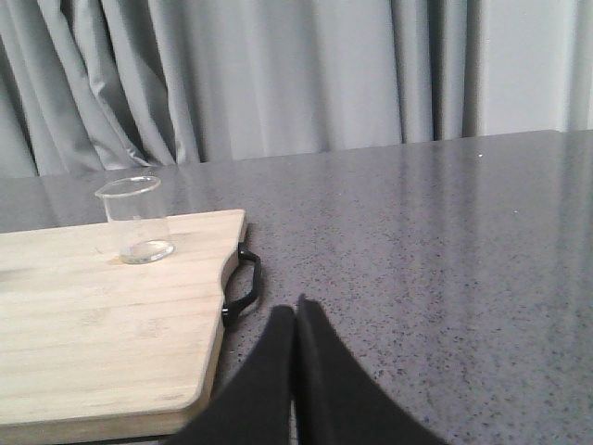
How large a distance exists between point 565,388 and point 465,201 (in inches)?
10.86

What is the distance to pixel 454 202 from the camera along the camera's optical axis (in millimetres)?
480

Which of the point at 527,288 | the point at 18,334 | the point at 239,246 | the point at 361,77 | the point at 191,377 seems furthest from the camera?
the point at 361,77

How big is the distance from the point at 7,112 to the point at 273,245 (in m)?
0.610

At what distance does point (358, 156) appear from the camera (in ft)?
2.335

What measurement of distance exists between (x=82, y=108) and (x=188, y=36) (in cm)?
21.1

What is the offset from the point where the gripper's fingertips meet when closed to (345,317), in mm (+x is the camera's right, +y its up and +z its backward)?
(30, -38, -184)

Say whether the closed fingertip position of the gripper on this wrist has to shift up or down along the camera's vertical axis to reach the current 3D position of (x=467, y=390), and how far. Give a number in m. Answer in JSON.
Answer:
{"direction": "down", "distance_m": 0.058}

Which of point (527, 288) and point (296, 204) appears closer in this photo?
point (527, 288)

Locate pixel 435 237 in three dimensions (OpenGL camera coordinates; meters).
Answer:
(0.121, -0.022, -0.403)

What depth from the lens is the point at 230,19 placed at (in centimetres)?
72.2

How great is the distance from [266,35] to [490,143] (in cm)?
38.2

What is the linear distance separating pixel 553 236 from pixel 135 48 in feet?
2.062

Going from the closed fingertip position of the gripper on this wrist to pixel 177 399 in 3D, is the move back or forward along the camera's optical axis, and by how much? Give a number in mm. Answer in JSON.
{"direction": "forward", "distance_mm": 101}

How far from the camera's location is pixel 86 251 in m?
0.408

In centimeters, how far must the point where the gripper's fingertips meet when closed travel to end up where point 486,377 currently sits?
16.4

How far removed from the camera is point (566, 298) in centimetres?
29.8

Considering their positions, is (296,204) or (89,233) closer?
(89,233)

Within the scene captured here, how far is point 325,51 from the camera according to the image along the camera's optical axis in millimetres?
727

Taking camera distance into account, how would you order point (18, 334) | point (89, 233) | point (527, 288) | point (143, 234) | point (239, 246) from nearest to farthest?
point (18, 334) < point (527, 288) < point (143, 234) < point (239, 246) < point (89, 233)

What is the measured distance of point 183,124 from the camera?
2.474 feet

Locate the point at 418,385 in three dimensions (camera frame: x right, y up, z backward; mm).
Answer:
(62, -90, -238)

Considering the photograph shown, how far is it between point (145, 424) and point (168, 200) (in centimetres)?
40.6

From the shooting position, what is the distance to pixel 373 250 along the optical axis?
390 mm

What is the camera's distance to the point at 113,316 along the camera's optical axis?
0.295m

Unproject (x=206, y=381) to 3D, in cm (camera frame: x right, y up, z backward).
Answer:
(-4.8, -8.6, -23.3)

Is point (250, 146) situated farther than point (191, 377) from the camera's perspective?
Yes
